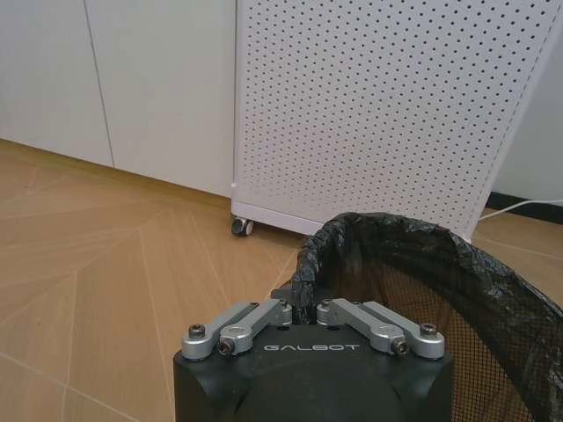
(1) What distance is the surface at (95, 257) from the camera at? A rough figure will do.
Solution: 79cm.
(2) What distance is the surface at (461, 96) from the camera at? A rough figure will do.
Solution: 60cm.
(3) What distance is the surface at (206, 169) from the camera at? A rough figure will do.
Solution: 92cm.
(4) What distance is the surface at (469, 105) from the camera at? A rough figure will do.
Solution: 60cm.
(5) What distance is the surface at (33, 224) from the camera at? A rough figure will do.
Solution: 89cm.
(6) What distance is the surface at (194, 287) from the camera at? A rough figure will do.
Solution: 74cm.
